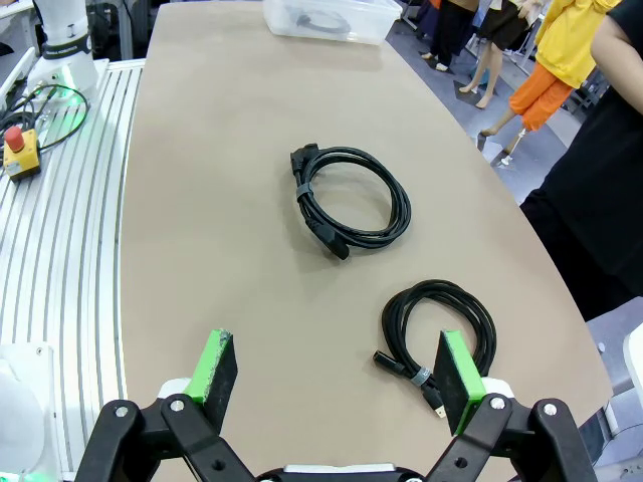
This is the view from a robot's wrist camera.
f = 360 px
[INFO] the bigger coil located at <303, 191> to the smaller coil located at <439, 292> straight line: 196mm
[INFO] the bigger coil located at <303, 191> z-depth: 415mm
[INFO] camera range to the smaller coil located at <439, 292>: 405mm
